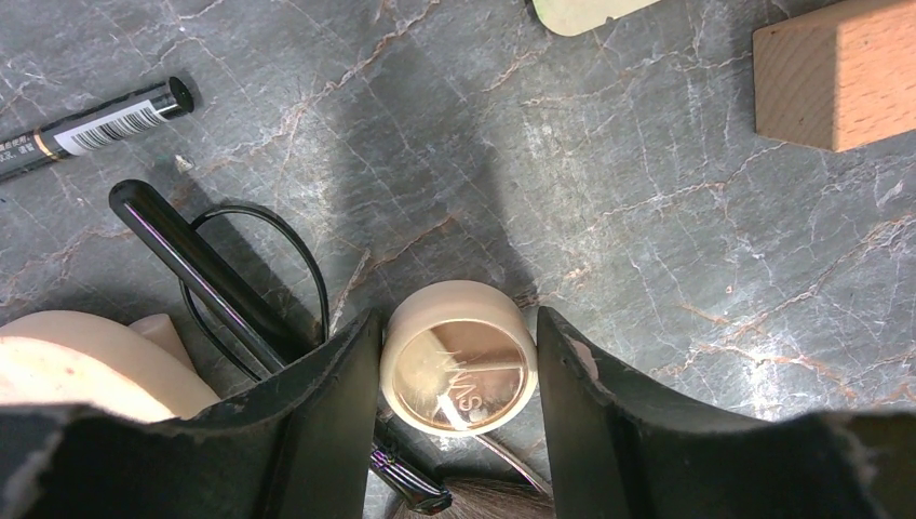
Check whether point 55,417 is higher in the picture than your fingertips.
No.

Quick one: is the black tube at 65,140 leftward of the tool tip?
Yes

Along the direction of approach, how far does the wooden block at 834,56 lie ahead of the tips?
Still 2.0 centimeters.

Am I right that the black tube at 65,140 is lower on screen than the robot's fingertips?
No.

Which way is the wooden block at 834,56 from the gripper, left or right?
It's right for the wooden block at 834,56.

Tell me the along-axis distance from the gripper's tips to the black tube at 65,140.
1.6 centimeters along the approach axis.

